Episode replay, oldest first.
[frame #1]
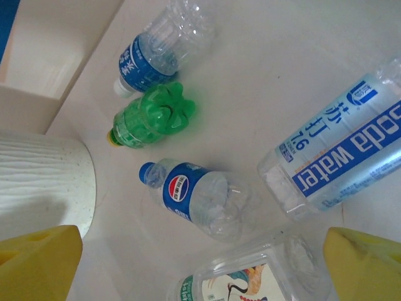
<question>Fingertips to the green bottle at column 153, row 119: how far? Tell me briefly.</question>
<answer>Roughly 19.6 cm.</answer>
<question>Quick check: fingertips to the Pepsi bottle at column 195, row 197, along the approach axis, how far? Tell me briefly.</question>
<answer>11.2 cm or so.</answer>
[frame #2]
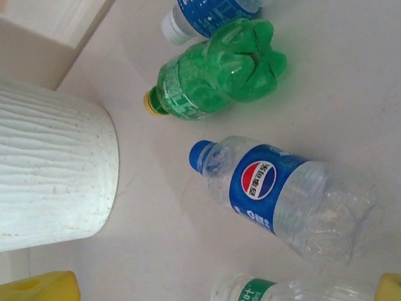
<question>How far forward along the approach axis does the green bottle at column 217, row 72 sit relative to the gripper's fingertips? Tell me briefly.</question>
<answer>16.4 cm in the pointing direction.</answer>
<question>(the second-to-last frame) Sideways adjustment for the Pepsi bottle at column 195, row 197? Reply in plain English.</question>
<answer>0.6 cm to the left to line up with the Pepsi bottle at column 195, row 197.</answer>
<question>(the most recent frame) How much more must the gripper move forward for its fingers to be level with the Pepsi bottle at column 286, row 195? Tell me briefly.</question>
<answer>Roughly 8.8 cm ahead of the tips.</answer>
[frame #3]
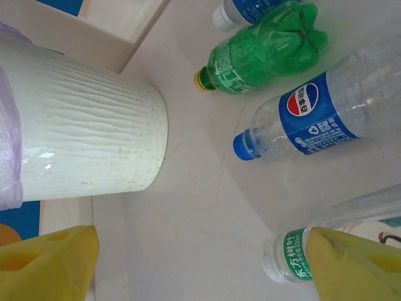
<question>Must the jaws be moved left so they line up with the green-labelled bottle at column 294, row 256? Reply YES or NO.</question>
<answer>NO</answer>
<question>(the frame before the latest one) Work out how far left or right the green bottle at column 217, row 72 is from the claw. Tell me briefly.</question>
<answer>Roughly 0.7 cm to the left.</answer>
